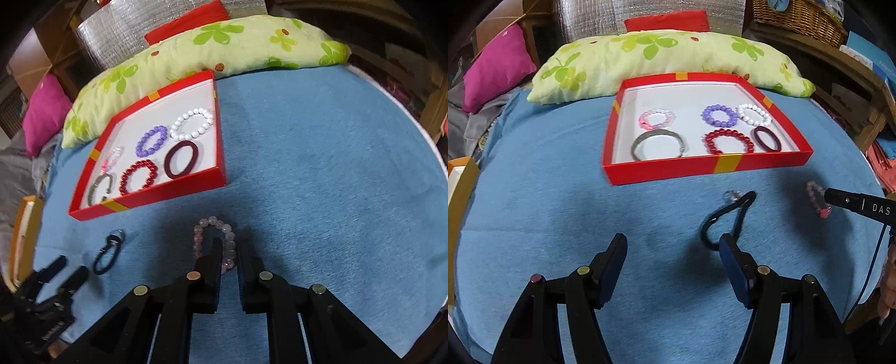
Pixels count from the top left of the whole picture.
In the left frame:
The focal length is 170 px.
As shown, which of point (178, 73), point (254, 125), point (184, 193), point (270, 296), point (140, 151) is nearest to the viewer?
point (270, 296)

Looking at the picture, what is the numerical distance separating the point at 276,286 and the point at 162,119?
0.973ft

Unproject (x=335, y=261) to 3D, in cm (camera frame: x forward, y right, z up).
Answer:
(10.8, 8.4, -5.0)

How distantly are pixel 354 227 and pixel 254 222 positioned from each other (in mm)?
89

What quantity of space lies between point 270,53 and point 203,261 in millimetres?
362

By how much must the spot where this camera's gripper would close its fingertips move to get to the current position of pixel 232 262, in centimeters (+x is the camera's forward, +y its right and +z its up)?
(-0.1, 0.3, -1.5)

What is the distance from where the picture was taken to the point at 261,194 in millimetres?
153

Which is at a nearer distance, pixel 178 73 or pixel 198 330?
pixel 198 330

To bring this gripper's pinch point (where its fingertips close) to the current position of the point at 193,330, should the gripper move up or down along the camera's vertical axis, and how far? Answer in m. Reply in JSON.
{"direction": "down", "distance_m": 0.074}

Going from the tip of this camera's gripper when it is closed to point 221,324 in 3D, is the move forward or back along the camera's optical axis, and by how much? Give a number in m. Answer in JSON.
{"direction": "back", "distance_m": 0.021}

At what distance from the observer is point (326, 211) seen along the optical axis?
5.08 inches

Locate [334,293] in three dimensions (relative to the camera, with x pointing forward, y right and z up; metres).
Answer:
(0.096, 0.081, -0.073)

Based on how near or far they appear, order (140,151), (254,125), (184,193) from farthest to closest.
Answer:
(140,151)
(254,125)
(184,193)

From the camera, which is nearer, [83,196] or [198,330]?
[198,330]

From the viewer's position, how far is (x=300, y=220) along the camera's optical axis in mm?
132

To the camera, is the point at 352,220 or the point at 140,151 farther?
the point at 140,151

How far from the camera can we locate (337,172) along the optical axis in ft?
0.468

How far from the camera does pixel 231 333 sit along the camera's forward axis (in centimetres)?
10.4

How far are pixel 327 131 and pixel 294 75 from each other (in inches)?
6.99

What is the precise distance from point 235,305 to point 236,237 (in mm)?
56

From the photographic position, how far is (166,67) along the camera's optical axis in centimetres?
25.5

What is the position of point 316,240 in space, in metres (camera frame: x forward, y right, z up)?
(0.121, 0.071, -0.034)

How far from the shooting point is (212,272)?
8.1cm

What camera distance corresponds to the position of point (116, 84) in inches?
10.50

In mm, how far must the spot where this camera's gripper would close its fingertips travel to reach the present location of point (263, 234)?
30

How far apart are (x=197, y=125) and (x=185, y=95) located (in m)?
0.125

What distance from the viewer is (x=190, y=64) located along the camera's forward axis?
253mm
